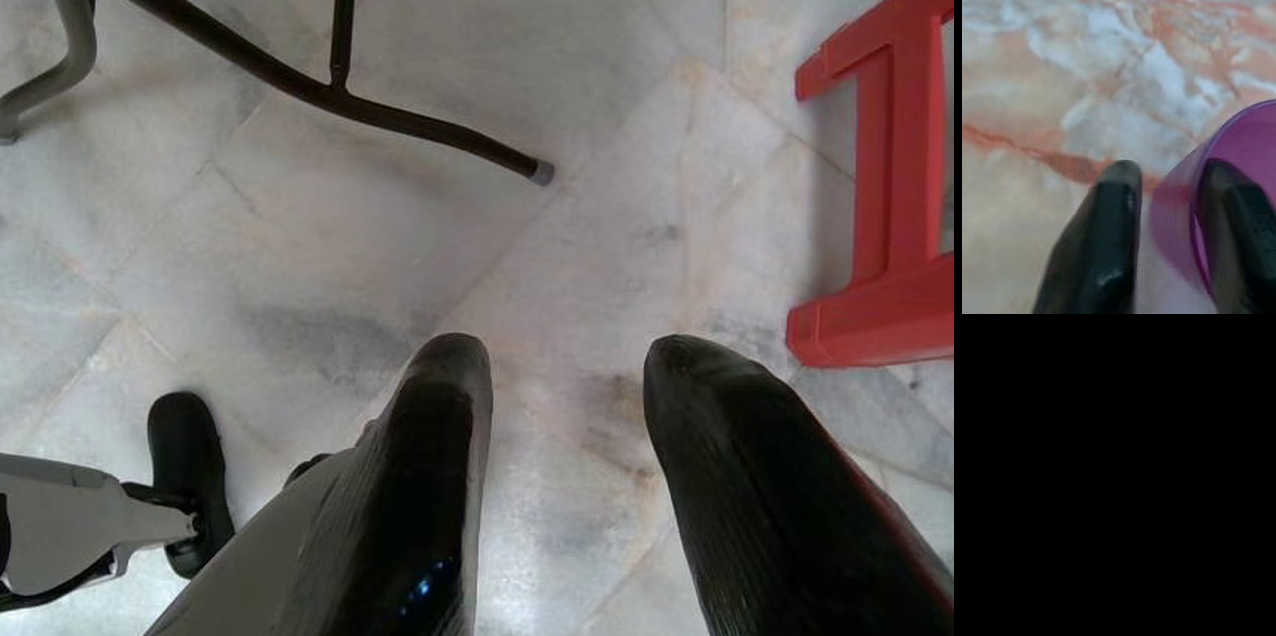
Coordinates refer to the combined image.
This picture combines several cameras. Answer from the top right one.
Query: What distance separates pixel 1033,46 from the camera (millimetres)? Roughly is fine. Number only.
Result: 239
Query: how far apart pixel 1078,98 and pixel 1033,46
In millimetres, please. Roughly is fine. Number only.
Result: 57
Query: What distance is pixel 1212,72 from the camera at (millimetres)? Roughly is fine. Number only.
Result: 231
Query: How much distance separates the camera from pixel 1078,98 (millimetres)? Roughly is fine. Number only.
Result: 217
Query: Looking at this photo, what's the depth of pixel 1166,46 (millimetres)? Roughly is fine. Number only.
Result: 242
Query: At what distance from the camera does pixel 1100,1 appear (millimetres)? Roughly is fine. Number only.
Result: 264
